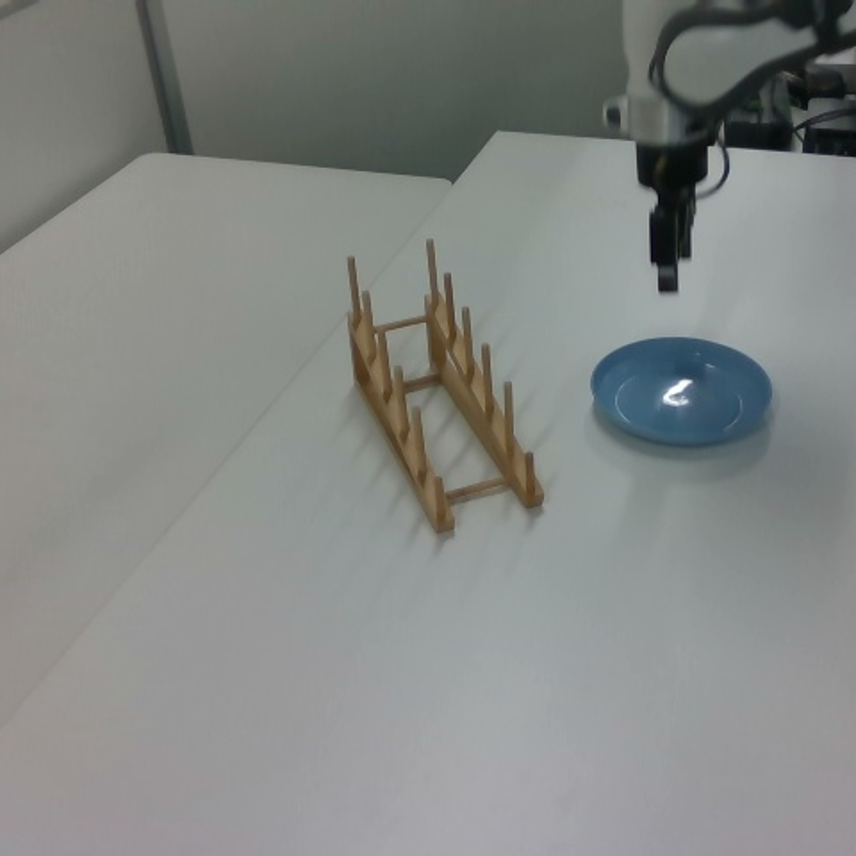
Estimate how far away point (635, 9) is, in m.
1.080
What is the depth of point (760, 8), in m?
0.948
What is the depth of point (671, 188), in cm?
116.2
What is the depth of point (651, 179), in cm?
116.9
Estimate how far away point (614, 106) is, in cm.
119.1
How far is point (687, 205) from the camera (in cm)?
118.7
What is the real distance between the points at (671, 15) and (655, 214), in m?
0.200
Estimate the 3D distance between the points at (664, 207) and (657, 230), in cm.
3.1
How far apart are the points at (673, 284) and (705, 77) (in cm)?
27.2
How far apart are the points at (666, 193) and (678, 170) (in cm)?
2.8
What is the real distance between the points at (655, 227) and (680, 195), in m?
0.053
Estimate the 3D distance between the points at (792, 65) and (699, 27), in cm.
8.8
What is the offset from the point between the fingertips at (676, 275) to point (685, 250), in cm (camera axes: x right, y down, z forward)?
1.7, -3.3, 2.7
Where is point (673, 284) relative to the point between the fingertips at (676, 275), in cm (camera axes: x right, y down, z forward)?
-1.6, 1.7, -5.3
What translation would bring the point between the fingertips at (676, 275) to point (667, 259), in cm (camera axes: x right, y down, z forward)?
-2.9, -0.5, -8.4
